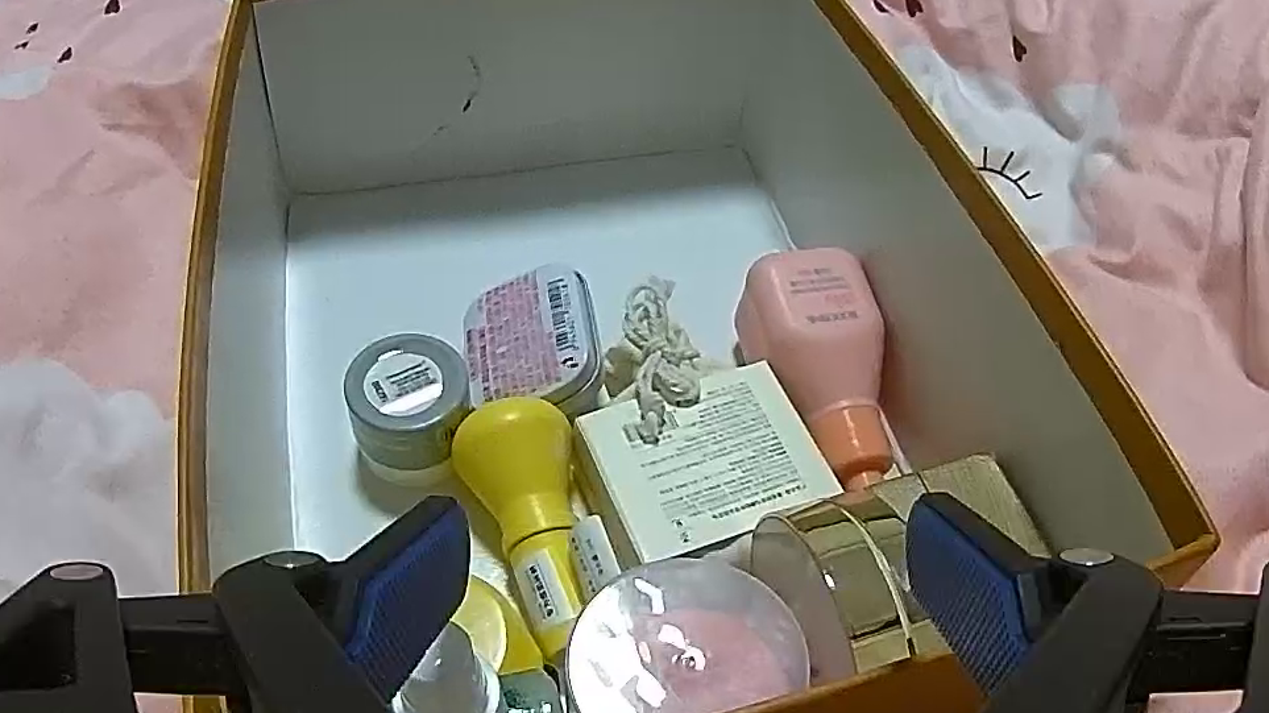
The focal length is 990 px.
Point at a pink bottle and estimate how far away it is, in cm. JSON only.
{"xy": [822, 343], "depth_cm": 32.4}
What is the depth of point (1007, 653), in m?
0.104
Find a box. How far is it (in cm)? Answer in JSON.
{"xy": [1000, 218], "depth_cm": 26.2}
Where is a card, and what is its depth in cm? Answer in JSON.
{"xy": [704, 461], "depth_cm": 30.0}
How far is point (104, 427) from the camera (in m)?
0.267
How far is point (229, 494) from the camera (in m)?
0.217
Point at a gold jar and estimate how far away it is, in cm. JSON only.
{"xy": [849, 573], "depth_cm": 22.7}
